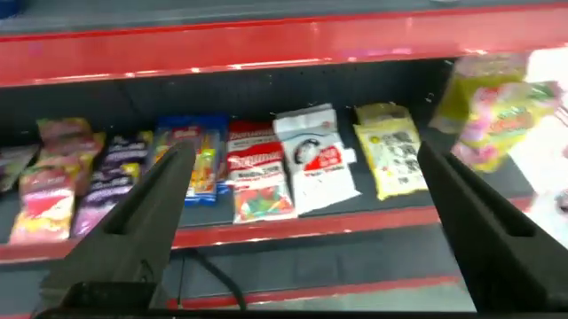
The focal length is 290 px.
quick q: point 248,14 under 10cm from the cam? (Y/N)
N
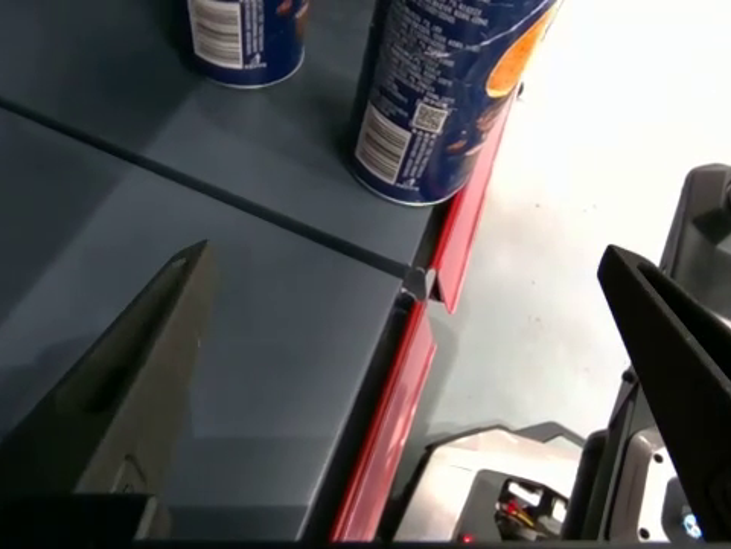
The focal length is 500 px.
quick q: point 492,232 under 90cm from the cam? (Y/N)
N
